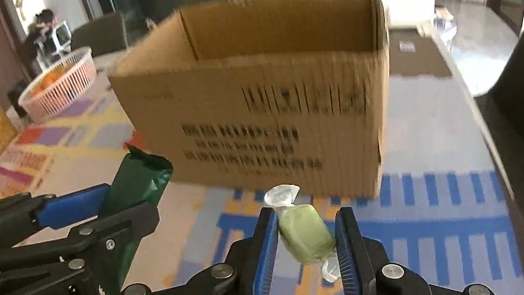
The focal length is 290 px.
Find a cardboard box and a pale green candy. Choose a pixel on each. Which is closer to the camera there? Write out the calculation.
Cardboard box: pixel (261, 92), depth ~ 19.1 cm
Pale green candy: pixel (306, 235), depth ~ 11.4 cm
Comparison: 11.4 < 19.1
Closer: pale green candy
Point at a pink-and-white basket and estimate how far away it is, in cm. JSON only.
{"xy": [66, 86], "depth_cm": 50.6}
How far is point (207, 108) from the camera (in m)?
0.211
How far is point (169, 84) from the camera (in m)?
0.200
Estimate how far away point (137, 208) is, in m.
0.129
